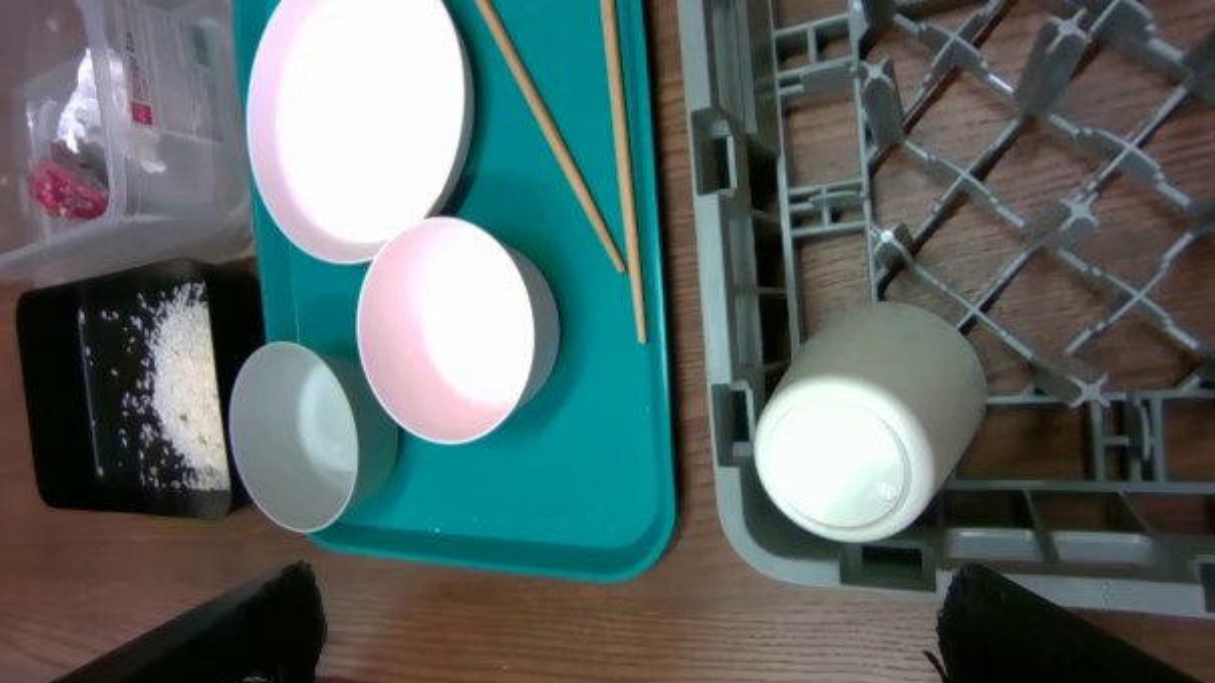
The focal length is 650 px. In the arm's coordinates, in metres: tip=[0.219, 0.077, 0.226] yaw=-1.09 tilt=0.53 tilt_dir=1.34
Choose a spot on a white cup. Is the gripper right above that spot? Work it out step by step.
White cup: pixel (872, 410)
Spot straight below the gripper: (788, 438)
Error right in the picture: about 0.024 m
Error up in the picture: about 0.011 m
Picture right, in the arm's axes = (cos(yaw), sin(yaw)) = (cos(-1.09), sin(-1.09)) = (0.462, -0.887)
Picture up, in the arm's axes = (-sin(yaw), cos(yaw)) = (0.887, 0.462)
Move = error right * picture right + error up * picture up = 0.024 * (0.462, -0.887) + 0.011 * (0.887, 0.462) = (0.021, -0.016) m
New position = tip + move = (0.219, 0.077) + (0.021, -0.016) = (0.240, 0.061) m
Distance to move = sqrt(0.021^2 + (-0.016)^2) = 0.026 m
Lined up (within 0.02 m)? 0.026 >= 0.02, so no
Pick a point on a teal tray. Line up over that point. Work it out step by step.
Teal tray: pixel (543, 501)
Spot straight below the gripper: (788, 438)
Error right in the picture: about -0.163 m
Error up in the picture: about -0.074 m
Picture right, in the arm's axes = (cos(yaw), sin(yaw)) = (cos(-1.09), sin(-1.09)) = (0.462, -0.887)
Picture up, in the arm's axes = (-sin(yaw), cos(yaw)) = (0.887, 0.462)
Move = error right * picture right + error up * picture up = -0.163 * (0.462, -0.887) + (-0.074) * (0.887, 0.462) = (-0.141, 0.110) m
New position = tip + move = (0.219, 0.077) + (-0.141, 0.110) = (0.078, 0.187) m
Distance to move = sqrt((-0.141)^2 + 0.110^2) = 0.179 m
Lined up already (within 0.02 m)? 0.179 >= 0.02, so no
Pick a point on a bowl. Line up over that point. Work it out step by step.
Bowl: pixel (458, 314)
Spot straight below the gripper: (788, 438)
Error right in the picture: about -0.215 m
Error up in the picture: about 0.034 m
Picture right, in the arm's axes = (cos(yaw), sin(yaw)) = (cos(-1.09), sin(-1.09)) = (0.462, -0.887)
Picture up, in the arm's axes = (-sin(yaw), cos(yaw)) = (0.887, 0.462)
Move = error right * picture right + error up * picture up = -0.215 * (0.462, -0.887) + 0.034 * (0.887, 0.462) = (-0.069, 0.206) m
New position = tip + move = (0.219, 0.077) + (-0.069, 0.206) = (0.150, 0.283) m
Distance to move = sqrt((-0.069)^2 + 0.206^2) = 0.217 m
Lined up already (within 0.02 m)? 0.217 >= 0.02, so no
